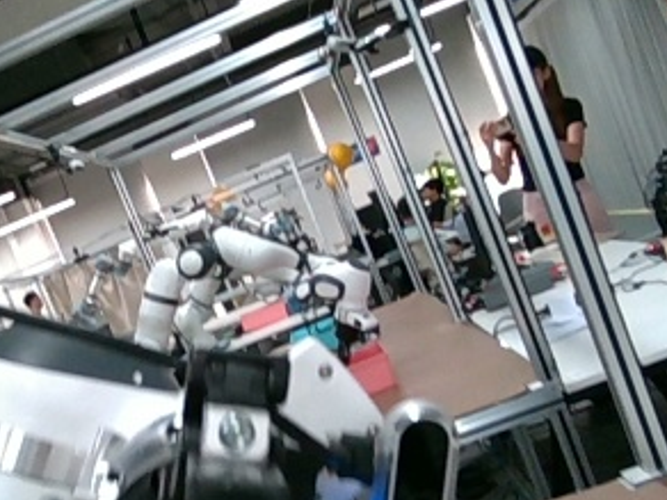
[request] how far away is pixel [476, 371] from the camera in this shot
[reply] 239.3 cm
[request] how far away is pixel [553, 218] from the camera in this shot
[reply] 134.1 cm
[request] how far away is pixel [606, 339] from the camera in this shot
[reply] 134.4 cm
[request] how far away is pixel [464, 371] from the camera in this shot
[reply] 243.6 cm
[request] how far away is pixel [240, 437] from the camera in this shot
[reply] 26.6 cm
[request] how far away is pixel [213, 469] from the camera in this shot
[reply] 25.6 cm
